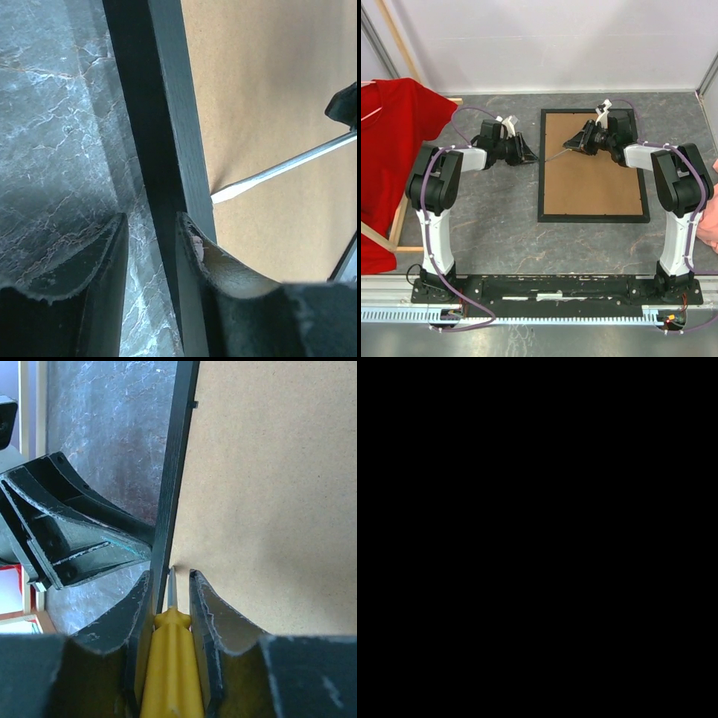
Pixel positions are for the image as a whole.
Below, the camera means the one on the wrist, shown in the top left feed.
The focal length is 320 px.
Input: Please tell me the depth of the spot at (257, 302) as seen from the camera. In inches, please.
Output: About 1.6 in.
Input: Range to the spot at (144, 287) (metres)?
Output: The depth is 0.170 m.
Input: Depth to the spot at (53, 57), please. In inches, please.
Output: I'd estimate 4.6 in.
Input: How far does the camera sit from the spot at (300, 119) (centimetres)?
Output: It's about 26.5 cm away.
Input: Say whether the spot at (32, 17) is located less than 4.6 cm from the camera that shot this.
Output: no
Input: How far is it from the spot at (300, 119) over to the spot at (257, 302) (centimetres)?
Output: Looks like 24.8 cm.
